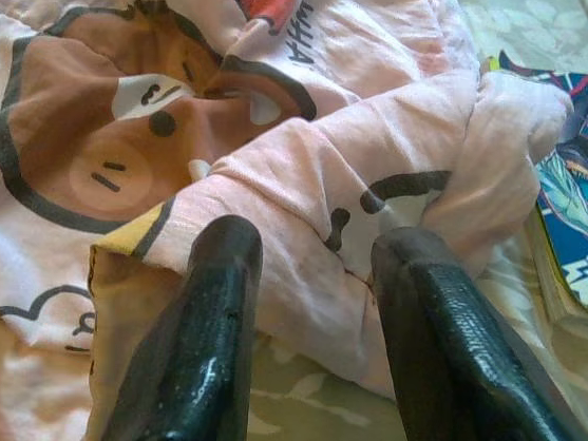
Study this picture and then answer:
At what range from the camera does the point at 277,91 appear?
0.267 metres

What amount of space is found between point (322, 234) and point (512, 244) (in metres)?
0.156

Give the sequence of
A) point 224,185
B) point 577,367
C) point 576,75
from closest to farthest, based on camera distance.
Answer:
point 224,185, point 577,367, point 576,75

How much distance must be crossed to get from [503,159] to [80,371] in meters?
0.217

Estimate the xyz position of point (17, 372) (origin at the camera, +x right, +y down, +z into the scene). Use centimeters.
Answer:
(-12.8, 7.1, 19.5)

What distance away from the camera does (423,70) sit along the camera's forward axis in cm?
32.2

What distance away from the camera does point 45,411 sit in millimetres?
190

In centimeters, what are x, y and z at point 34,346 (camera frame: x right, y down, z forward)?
(-12.2, 6.0, 19.9)

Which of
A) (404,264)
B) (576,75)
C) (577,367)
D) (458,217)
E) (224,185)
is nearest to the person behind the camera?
(404,264)

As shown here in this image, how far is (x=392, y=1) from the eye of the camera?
354mm

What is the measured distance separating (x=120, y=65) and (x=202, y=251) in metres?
0.228

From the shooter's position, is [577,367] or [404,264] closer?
[404,264]

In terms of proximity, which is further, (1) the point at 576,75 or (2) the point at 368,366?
(1) the point at 576,75

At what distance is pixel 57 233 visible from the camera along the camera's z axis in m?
0.227

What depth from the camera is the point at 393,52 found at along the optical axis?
0.317 meters

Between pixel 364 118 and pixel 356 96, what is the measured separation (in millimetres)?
97

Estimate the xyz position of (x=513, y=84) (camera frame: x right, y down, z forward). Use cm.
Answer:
(10.8, -6.7, 21.1)

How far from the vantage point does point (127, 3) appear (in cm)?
29.0

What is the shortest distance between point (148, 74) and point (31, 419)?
207mm

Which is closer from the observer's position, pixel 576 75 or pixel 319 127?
pixel 319 127

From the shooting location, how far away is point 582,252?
261 millimetres

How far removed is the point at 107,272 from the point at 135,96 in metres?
0.156

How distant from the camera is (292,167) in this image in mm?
172
